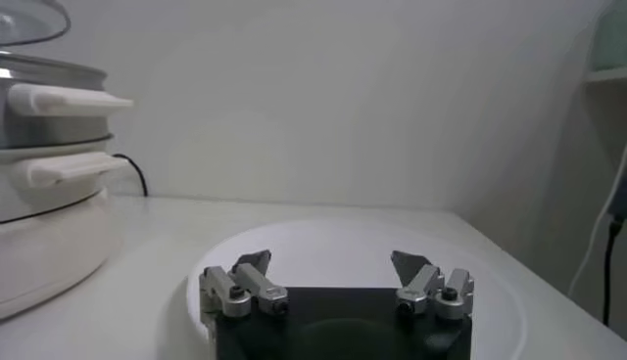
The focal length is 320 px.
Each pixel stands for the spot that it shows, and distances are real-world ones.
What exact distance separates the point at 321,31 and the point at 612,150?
2.141 ft

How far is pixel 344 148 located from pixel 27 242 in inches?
19.73

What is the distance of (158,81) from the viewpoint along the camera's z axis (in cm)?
62.0

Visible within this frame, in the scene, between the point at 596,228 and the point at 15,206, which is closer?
the point at 15,206

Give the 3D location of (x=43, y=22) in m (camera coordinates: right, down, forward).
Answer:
(-0.515, -0.298, 0.600)

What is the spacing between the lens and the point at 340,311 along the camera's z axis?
14.3 cm

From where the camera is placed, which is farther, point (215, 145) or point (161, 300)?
point (215, 145)

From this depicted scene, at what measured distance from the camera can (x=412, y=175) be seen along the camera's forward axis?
2.201 ft

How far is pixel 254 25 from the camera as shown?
1.963 feet

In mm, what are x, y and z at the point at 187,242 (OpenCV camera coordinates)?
(-187, 88, 462)

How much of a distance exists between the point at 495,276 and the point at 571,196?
50.1 cm

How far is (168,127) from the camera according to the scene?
2.097 feet

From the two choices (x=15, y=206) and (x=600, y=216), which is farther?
(x=600, y=216)

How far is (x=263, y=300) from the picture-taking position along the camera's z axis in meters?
0.14

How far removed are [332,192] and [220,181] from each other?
0.23 meters

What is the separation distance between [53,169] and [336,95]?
1.552ft

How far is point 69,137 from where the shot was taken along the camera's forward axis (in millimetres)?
300

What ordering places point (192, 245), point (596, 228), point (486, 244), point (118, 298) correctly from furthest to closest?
point (596, 228) → point (486, 244) → point (192, 245) → point (118, 298)

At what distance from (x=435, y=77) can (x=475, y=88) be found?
0.277 ft

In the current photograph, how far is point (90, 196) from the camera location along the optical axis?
13.65 inches

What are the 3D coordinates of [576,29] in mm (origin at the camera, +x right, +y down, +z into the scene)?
(494, -289, 607)

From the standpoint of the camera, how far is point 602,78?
0.60 meters

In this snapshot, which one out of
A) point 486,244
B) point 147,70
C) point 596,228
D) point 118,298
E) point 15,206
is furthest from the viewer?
point 596,228
